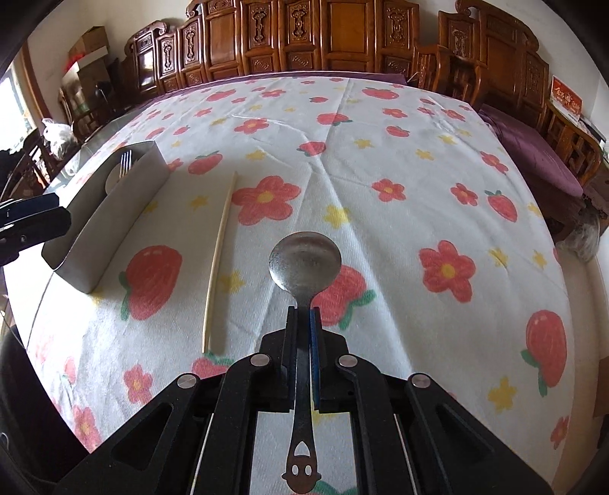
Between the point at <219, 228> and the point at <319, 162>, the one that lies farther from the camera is the point at <319, 162>.
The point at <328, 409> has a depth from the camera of seven centimetres.
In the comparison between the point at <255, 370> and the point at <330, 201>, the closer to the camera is the point at <255, 370>.
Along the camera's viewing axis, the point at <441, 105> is thirty-seven centimetres out.
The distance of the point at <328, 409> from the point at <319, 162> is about twenty-four centimetres.
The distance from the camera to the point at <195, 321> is sixteen centimetres.
